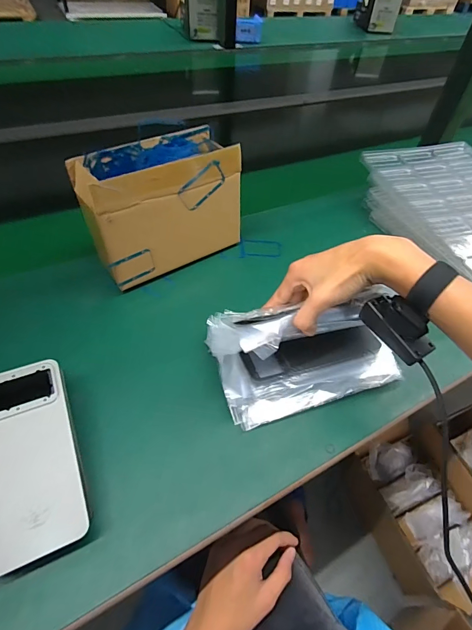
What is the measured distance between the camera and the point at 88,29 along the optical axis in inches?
50.12

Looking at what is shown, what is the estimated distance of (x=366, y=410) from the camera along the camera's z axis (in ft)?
1.28

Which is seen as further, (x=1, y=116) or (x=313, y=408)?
(x=1, y=116)

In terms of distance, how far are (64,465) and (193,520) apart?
12.0 cm

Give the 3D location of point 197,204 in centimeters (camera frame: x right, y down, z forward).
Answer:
(-4.8, -14.3, 45.3)

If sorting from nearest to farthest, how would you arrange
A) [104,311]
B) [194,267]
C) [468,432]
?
[104,311] → [194,267] → [468,432]

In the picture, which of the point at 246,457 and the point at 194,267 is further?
the point at 194,267

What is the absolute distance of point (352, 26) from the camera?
1512mm

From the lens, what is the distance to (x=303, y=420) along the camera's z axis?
37.1cm

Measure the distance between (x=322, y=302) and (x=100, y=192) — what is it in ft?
0.83

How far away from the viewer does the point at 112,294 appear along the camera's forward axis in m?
0.47

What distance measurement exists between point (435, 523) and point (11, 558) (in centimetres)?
86.9

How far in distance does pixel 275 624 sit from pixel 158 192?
19.38 inches

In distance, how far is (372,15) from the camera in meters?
1.41

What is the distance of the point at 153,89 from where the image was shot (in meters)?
1.30

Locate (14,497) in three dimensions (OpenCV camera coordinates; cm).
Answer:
(-17.6, 14.5, 29.7)

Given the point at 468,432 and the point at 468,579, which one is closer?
the point at 468,579

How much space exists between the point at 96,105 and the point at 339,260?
1.31m

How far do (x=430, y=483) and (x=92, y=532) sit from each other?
35.03 inches

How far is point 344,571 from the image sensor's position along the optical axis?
0.92m

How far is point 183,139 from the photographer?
459 mm

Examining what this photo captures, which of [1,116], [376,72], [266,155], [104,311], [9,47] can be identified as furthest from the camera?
[266,155]

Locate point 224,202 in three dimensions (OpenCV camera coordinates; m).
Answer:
(-0.014, -0.153, 0.474)
